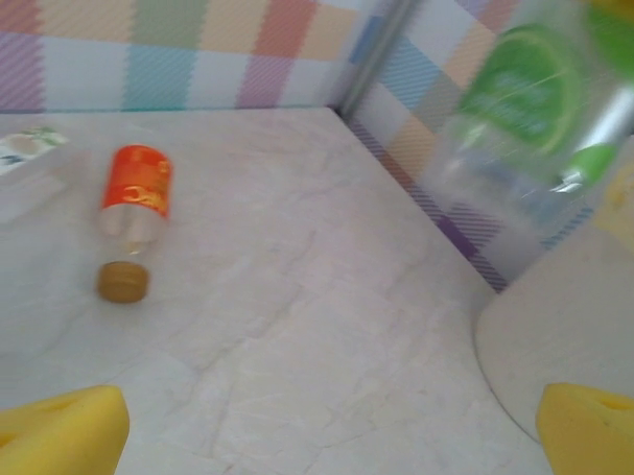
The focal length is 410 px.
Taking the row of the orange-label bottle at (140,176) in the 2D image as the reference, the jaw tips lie below it.
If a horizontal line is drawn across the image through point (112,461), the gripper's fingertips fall above it.
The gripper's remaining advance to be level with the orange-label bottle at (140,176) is 30 cm.
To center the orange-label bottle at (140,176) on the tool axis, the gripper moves 17 cm to the left and 3 cm down.
